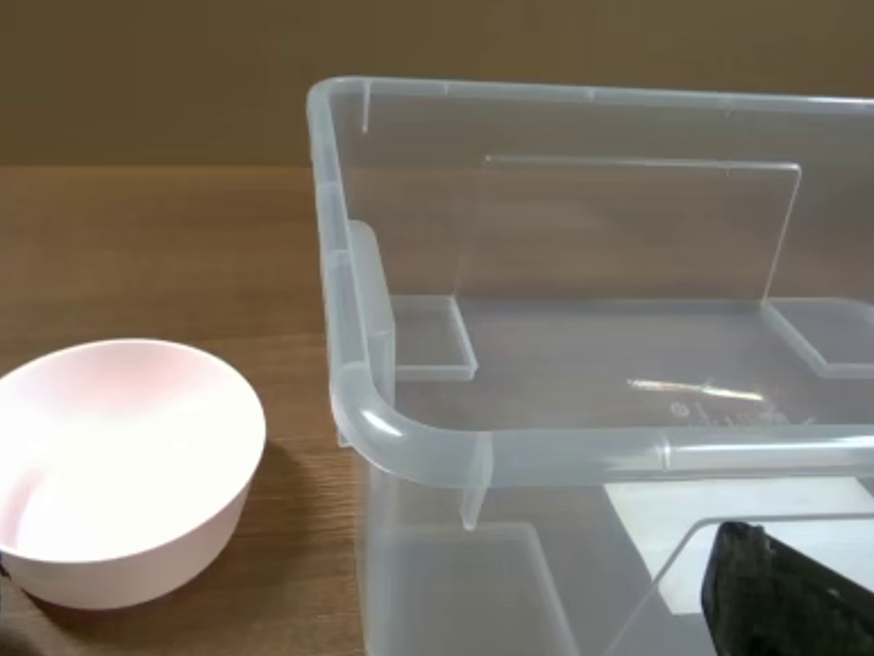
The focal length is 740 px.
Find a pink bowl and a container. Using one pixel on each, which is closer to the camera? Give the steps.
Pink bowl: pixel (105, 446), depth ≈ 33.0 cm
Container: pixel (700, 305), depth ≈ 46.2 cm
Depths: 33.0 < 46.2
Closer: pink bowl
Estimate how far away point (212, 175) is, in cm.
59.1
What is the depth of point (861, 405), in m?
0.396
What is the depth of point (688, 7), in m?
0.591
